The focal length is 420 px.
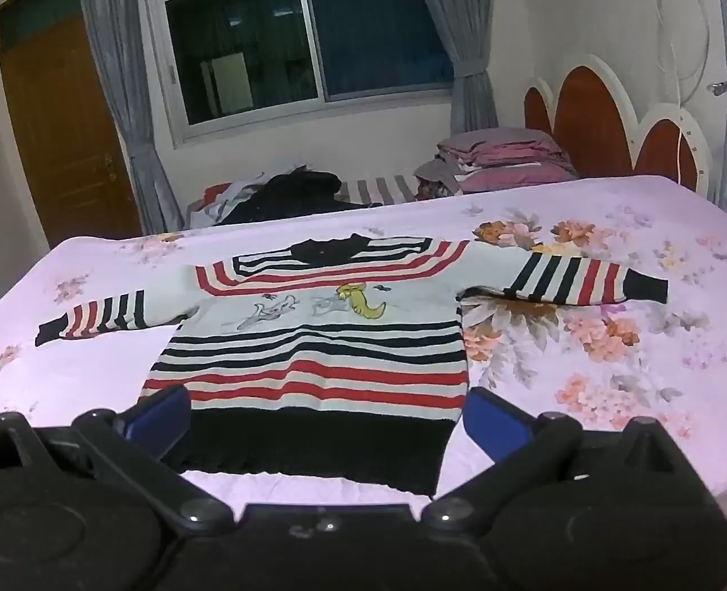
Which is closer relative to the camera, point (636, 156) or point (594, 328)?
point (594, 328)

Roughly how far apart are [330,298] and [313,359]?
0.550 ft

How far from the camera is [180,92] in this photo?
6.780ft

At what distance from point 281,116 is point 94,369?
1.946 m

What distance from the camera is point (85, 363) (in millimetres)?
569

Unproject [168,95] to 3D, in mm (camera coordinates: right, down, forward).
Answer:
(-1102, -1154, 2036)

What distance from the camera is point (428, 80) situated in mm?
2141

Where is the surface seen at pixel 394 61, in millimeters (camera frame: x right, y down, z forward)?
(190, -1295, 2085)

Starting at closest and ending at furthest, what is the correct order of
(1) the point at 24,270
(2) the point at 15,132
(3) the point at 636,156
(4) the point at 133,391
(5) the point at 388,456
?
(5) the point at 388,456 → (4) the point at 133,391 → (3) the point at 636,156 → (2) the point at 15,132 → (1) the point at 24,270

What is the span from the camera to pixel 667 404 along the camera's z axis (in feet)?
1.235

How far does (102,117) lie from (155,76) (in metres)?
0.410

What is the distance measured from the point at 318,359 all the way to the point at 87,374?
369mm

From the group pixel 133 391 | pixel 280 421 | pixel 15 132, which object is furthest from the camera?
pixel 15 132

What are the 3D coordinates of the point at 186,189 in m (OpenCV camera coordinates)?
(-1.029, -0.623, 2.265)

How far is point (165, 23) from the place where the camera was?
6.032 feet

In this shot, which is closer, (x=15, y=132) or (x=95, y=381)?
(x=95, y=381)

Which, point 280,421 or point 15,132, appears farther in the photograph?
point 15,132

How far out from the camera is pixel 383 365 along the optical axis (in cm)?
51.0

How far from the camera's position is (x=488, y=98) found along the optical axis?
2086 mm

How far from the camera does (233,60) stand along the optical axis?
2.034m

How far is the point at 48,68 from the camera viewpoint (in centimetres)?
177.8

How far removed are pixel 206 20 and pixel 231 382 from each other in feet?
7.477

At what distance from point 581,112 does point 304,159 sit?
4.791 ft
